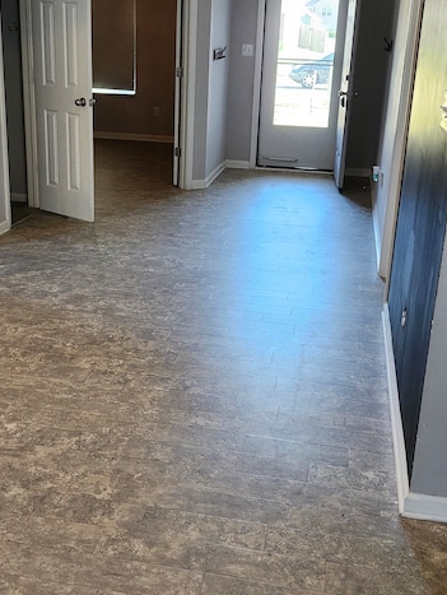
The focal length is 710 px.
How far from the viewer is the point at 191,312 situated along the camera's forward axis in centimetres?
388

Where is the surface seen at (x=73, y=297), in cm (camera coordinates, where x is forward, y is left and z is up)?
(401, 85, 0)

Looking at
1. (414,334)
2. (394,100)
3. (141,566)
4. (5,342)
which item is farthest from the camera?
(394,100)

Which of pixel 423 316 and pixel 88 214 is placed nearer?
pixel 423 316

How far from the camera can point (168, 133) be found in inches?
335

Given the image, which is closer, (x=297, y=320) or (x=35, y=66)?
(x=297, y=320)

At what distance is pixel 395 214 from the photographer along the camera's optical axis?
160 inches

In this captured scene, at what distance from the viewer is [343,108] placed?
6.48 meters

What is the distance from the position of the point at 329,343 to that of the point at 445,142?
1.48 meters

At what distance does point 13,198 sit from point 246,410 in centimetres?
365

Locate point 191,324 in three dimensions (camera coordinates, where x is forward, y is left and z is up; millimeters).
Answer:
(3744, 169, -137)

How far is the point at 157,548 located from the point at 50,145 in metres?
3.97

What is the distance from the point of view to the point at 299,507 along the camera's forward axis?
2.42 meters

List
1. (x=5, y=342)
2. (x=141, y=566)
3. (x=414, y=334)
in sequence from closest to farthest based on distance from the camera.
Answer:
(x=141, y=566) < (x=414, y=334) < (x=5, y=342)

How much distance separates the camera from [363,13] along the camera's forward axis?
6918mm

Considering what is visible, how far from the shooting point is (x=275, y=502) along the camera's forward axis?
2.43 meters

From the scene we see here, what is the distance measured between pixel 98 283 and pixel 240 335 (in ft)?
3.46

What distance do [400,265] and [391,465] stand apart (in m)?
1.04

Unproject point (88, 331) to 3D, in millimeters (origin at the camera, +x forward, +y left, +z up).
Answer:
(3596, 685, -172)

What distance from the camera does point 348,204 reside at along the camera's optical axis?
6.24 meters

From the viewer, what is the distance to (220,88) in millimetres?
6802

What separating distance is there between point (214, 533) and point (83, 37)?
386 cm

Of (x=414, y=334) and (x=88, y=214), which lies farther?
(x=88, y=214)
